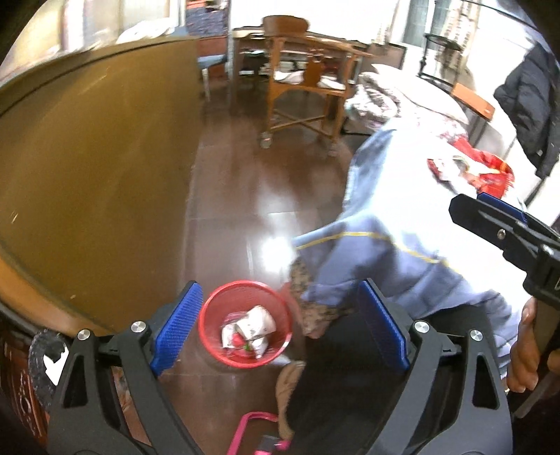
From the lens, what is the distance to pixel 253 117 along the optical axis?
1559 mm

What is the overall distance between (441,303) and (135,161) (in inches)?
22.34

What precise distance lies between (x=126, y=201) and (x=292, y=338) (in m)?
0.558

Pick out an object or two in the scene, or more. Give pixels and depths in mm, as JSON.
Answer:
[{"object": "pink snack wrapper", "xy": [235, 340], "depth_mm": 520}, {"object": "crumpled paper cup", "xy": [257, 320], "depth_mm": 513}]

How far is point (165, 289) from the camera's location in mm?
473

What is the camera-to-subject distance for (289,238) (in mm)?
824

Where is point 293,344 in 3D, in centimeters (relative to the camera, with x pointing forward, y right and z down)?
(56.6, 3.5, 35.3)

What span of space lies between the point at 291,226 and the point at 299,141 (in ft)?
2.414

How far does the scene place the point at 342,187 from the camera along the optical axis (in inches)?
42.10

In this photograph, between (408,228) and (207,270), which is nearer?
(408,228)

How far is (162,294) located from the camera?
1.457ft

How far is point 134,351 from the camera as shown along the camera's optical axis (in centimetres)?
5.1

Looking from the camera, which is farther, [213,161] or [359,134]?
[359,134]

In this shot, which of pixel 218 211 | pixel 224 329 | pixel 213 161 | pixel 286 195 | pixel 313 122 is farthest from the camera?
pixel 313 122

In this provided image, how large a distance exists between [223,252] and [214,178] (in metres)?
0.438

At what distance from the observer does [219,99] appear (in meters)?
1.836

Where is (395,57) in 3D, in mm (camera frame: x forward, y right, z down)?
(1782, 1414, -2056)

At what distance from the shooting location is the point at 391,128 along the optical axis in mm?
476
